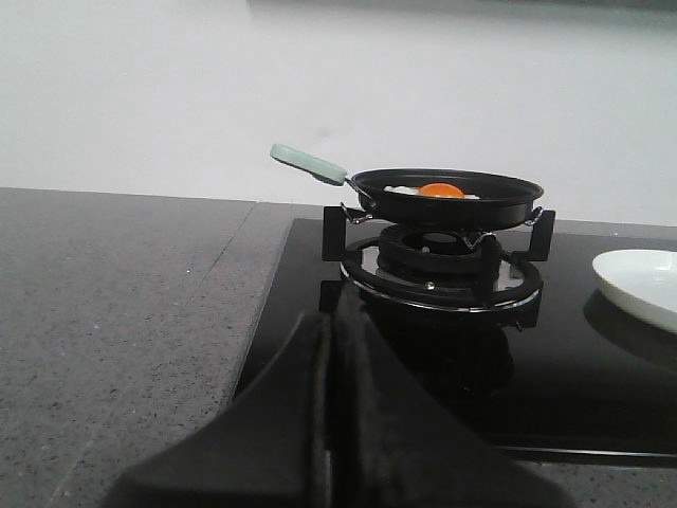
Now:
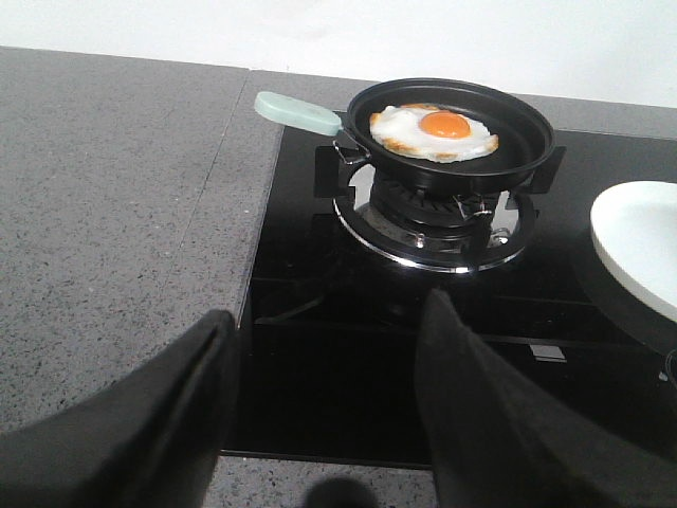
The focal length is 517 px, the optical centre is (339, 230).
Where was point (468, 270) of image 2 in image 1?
[482, 309]
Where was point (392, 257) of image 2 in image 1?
[404, 301]
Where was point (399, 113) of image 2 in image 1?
[399, 187]
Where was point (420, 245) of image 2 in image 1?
[430, 287]
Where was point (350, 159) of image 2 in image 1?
[357, 218]
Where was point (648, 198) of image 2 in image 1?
[644, 264]
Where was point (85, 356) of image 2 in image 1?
[85, 371]
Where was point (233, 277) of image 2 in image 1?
[242, 319]
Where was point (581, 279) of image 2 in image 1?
[597, 318]
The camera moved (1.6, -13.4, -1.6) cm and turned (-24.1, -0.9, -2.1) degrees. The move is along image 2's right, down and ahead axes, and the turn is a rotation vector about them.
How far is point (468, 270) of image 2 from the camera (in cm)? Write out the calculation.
Same point in image 1: (482, 309)
Lens distortion: small
Without the rotation = (482, 309) rotated by (24.1, 0.9, 2.1) degrees = (495, 93)
Disparity in y = 93 - 270 = -177 px
Pixels from centre = 93 - 230 = -137 px
Depth = (focal length * move down - pixels from centre * move ahead) / disparity = (517 * (-13.4) - (-137) * (-1.6)) / (-177) = (-6927.8 - 219.2) / (-177) = -7147 / (-177) = 40.4 cm
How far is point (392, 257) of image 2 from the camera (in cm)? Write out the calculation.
Same point in image 1: (404, 301)
Lens distortion: small
Without the rotation = (404, 301) rotated by (24.1, 0.9, 2.1) degrees = (416, 82)
Disparity in y = 82 - 257 = -175 px
Pixels from centre = 82 - 230 = -148 px
Depth = (focal length * move down - pixels from centre * move ahead) / disparity = (517 * (-13.4) - (-148) * (-1.6)) / (-175) = (-6927.8 - 236.8) / (-175) = -7164.6 / (-175) = 40.9 cm
